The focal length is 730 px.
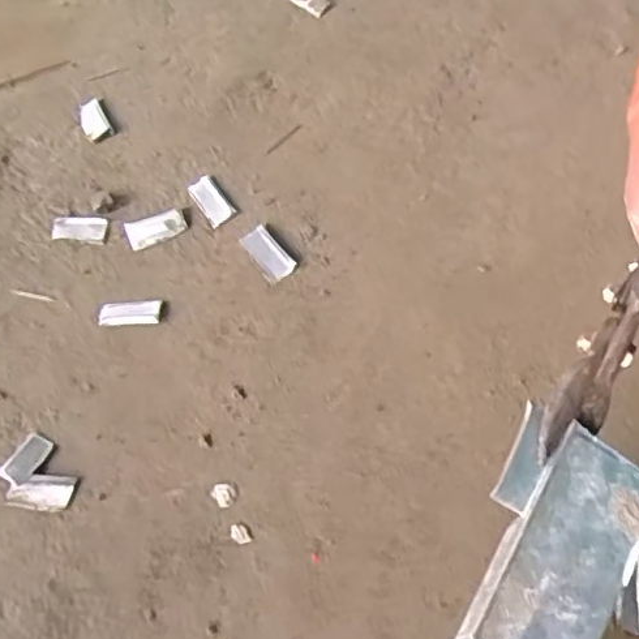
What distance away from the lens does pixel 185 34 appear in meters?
0.636

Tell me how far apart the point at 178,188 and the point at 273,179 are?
0.073 metres

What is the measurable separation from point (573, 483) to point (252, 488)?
22.4cm

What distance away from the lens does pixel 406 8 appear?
616mm

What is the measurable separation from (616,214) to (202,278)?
29.8 centimetres

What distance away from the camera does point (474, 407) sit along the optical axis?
0.450 meters

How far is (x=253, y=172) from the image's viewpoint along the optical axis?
1.816 ft

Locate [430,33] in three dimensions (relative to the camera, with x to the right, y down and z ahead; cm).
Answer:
(9.4, -24.0, 59.8)

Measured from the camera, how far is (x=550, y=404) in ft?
0.896

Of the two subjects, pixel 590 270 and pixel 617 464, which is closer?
pixel 617 464

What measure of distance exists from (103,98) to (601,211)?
40.6 cm

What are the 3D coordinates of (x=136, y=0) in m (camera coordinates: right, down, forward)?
(-0.165, -0.290, 0.671)

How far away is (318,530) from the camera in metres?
0.426

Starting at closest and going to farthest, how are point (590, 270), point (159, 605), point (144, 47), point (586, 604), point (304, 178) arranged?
point (586, 604), point (159, 605), point (590, 270), point (304, 178), point (144, 47)

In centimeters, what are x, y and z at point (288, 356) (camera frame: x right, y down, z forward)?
(-2.0, 2.4, 48.5)

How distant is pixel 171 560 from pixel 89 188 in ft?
0.948

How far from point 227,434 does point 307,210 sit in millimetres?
174

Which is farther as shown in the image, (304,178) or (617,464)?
(304,178)

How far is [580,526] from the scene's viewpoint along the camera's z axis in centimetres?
26.9

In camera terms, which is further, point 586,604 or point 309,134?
point 309,134

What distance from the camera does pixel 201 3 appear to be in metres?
0.657

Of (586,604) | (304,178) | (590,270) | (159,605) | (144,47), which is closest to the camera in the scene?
(586,604)

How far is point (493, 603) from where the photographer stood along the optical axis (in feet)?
0.849
